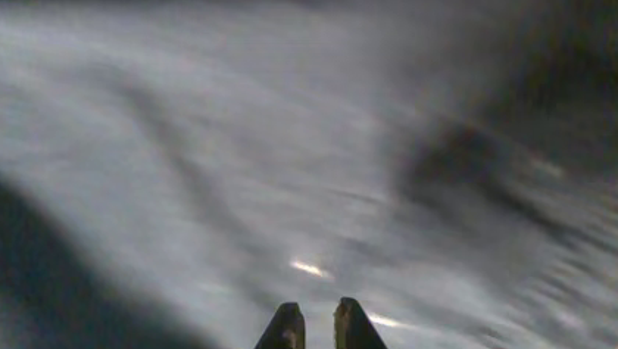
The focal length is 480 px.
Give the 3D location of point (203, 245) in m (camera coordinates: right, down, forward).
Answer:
(-0.034, 0.023, 0.155)

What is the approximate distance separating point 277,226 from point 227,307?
0.040 meters

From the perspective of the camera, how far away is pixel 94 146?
0.156 m

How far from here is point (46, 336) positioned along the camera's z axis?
20.7 centimetres

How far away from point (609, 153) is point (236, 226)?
10.1cm

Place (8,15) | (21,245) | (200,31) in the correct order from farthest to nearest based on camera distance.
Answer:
(21,245)
(8,15)
(200,31)

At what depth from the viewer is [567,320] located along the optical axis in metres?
0.122

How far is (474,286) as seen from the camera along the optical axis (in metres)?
0.127

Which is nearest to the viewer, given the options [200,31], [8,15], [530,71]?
[530,71]

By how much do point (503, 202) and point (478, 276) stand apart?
0.022 metres

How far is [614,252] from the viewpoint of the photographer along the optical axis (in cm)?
11.1

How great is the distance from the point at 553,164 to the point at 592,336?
0.048 meters

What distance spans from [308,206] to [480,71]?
58 millimetres

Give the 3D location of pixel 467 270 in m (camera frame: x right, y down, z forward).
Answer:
(0.042, 0.025, 0.126)

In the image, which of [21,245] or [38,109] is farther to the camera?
[21,245]

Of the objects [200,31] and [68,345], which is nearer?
[200,31]

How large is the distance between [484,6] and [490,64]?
1.2cm

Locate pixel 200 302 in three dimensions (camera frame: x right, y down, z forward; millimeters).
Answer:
(-37, 44, 165)

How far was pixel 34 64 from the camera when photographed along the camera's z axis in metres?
0.151

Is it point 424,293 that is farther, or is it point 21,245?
point 21,245

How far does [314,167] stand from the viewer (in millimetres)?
130

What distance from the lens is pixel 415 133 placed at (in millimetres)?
117

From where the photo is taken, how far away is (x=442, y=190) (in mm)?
120
